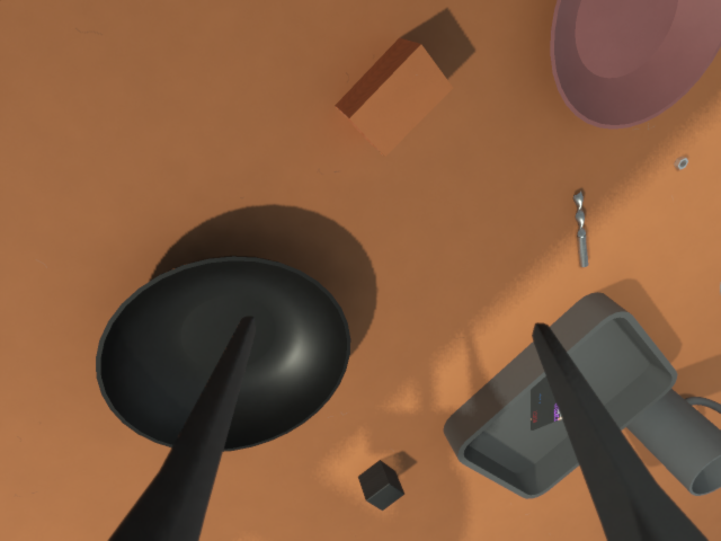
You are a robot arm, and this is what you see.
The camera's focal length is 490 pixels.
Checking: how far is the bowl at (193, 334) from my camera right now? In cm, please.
approx. 38.5 centimetres
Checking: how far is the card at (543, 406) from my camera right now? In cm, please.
approx. 56.5 centimetres
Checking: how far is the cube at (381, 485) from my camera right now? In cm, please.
approx. 51.2 centimetres
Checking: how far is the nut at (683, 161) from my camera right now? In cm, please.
approx. 44.6 centimetres
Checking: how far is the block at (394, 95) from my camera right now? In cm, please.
approx. 30.3 centimetres
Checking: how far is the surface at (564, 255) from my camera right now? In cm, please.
approx. 46.3 centimetres
